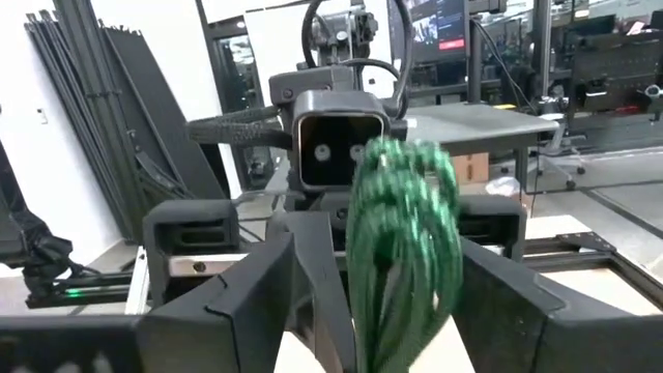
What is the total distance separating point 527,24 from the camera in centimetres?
293.2

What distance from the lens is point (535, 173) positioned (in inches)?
116.65

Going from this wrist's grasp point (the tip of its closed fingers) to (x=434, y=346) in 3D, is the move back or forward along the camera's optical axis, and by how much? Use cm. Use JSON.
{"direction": "forward", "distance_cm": 30.4}

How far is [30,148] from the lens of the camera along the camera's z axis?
228.6cm

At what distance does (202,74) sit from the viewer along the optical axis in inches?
129.16

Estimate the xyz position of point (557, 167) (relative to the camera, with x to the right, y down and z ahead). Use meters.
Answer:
(1.935, -0.163, 2.927)

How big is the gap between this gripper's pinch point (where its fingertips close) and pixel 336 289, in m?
0.028

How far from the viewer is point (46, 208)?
2.346 m

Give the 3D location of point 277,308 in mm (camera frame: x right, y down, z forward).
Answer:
(-15, 30, 83)

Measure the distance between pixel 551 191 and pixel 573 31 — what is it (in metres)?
1.397

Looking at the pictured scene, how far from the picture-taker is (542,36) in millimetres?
2860

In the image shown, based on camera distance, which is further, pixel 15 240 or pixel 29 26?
pixel 29 26

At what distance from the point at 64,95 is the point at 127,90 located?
41.7 centimetres

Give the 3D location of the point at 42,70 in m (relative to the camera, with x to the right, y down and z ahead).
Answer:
(-2.174, -0.845, 2.437)

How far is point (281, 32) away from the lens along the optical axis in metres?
2.751

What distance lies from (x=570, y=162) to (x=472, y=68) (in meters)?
2.344

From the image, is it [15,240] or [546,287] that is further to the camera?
[15,240]

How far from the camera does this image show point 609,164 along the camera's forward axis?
10.092 feet

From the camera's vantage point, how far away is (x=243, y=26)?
3163 mm

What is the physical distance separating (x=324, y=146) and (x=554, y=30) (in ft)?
11.643

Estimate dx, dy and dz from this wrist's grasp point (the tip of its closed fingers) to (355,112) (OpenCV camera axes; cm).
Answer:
(-0.2, -5.4, 5.3)

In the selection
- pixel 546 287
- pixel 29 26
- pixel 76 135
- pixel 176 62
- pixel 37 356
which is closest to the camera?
pixel 37 356

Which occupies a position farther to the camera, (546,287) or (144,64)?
(144,64)

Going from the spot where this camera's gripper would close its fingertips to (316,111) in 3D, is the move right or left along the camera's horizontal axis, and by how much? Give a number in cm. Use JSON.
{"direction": "left", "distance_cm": 2.1}

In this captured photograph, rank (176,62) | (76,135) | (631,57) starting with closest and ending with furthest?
(631,57) → (76,135) → (176,62)

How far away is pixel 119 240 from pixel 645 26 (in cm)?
393.5

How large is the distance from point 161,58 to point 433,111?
9.339ft
